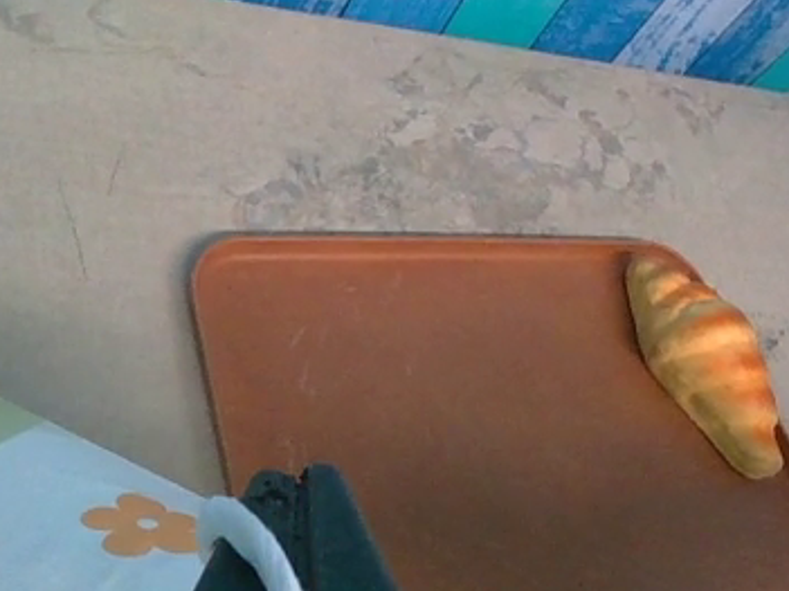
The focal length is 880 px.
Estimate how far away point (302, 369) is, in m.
0.461
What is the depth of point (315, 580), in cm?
6.8
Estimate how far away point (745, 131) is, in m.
0.794
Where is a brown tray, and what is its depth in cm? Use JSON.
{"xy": [596, 578], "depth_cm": 45.2}
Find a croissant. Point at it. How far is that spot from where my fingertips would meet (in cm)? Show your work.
Where the fingertips would meet: pixel (295, 514), depth ≈ 9.5 cm
Croissant: pixel (702, 353), depth ≈ 52.9 cm
Ahead = object depth - fingertip depth = 52.9 - 9.5 = 43.4 cm
Right of the fingertips ≈ 25.0 cm
Down from the fingertips ≈ 5.4 cm
Distance = sqrt(ahead^2 + right^2 + down^2) = sqrt(43.4^2 + 25.0^2 + 5.4^2) = 50.4 cm
